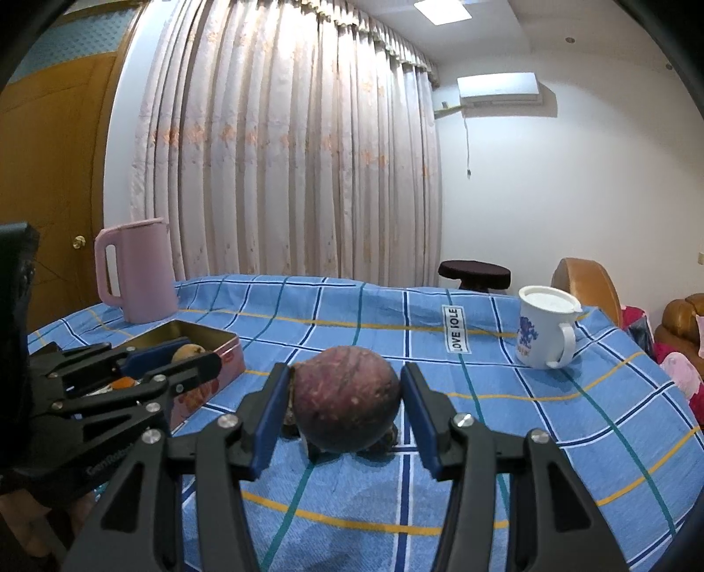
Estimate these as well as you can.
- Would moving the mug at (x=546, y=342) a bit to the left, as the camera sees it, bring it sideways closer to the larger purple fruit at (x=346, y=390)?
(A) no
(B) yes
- (B)
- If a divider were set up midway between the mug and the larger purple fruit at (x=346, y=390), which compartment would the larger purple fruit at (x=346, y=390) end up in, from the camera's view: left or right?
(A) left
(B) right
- (A)
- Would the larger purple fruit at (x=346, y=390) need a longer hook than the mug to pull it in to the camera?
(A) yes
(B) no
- (B)
